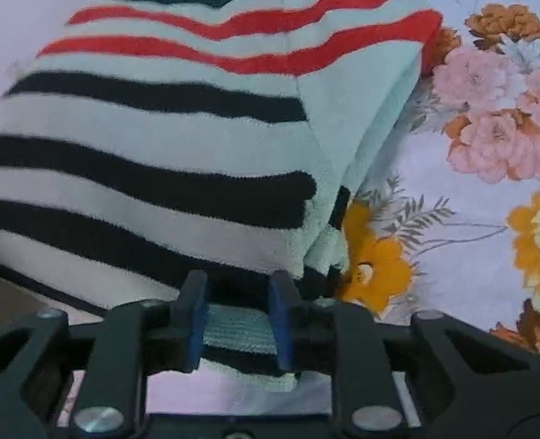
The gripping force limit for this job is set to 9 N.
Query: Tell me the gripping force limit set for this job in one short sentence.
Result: The gripping force limit is 9 N.
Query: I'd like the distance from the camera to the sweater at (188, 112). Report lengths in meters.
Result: 0.211 metres
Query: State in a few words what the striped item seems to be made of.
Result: Knitted fabric
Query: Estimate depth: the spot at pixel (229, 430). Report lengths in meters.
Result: 0.058 metres
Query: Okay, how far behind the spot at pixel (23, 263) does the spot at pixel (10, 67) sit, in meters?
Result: 0.140 metres
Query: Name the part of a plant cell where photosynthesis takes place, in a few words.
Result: The chloroplast
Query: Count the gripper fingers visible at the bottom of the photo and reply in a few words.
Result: Two gripper fingers
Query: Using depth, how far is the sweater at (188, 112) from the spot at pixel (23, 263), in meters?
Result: 0.106 metres
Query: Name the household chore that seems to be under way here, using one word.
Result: Folding
